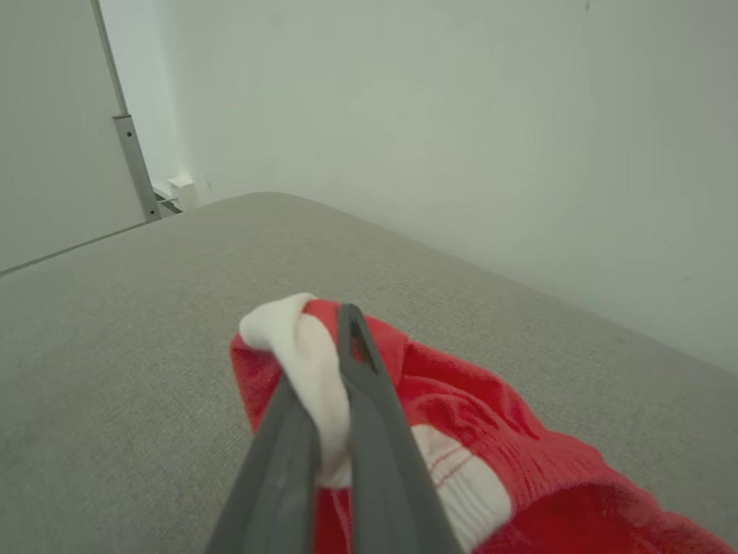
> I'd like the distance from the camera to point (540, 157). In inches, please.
Approx. 18.7 inches.
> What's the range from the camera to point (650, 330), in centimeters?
Approx. 45.9 centimeters.
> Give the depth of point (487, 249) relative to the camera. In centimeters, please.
Approx. 56.1 centimeters.
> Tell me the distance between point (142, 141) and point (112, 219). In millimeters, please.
Approx. 232 millimeters.
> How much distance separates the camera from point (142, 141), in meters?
Approx. 1.028 meters.
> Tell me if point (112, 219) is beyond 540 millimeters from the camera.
Yes.
